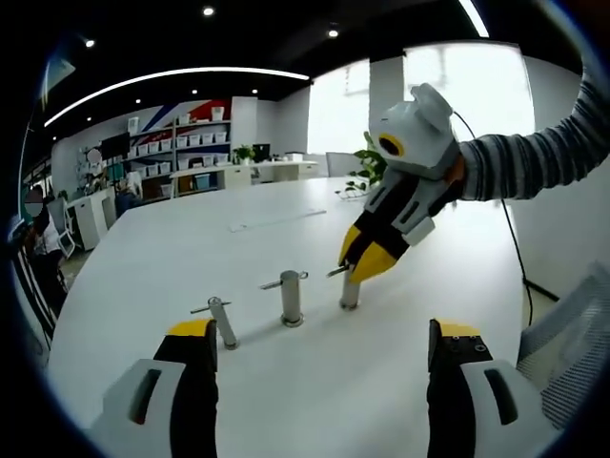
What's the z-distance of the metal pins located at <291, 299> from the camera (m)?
0.198

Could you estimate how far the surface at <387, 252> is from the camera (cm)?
17.8

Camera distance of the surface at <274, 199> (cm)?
74.8

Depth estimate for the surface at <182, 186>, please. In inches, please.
153.9

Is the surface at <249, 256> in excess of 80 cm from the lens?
No

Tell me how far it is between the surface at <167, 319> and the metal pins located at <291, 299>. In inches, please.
6.8

